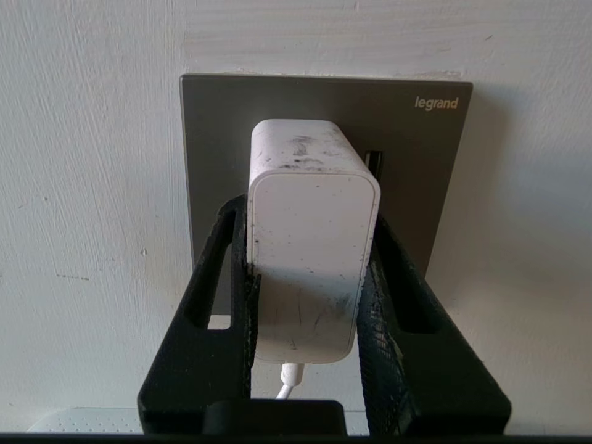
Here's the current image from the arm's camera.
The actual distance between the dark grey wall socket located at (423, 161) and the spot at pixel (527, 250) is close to 2.5 inches.
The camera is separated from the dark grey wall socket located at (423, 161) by 5.5 inches.
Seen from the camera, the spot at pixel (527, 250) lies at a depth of 6.5 inches.
